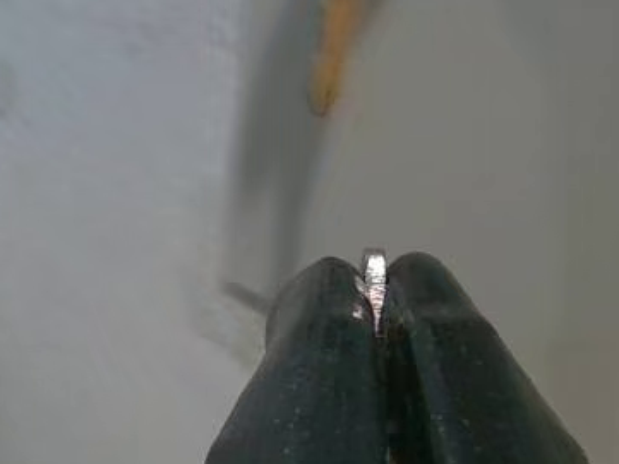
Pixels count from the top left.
pixel [23, 391] camera distance:
33 centimetres.
straight-line distance pixel [23, 391] to pixel [112, 255]:
12 centimetres.
pixel [415, 76] depth from viewpoint:
14 centimetres.
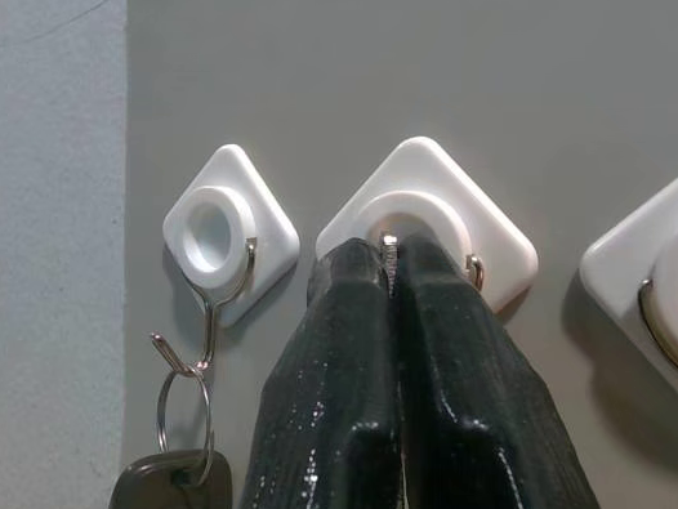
pixel [344, 361] camera distance:
6 centimetres.
straight-line distance pixel [177, 494] to pixel [344, 361]:
9 centimetres.
pixel [540, 111] depth from viewpoint:
10 centimetres.
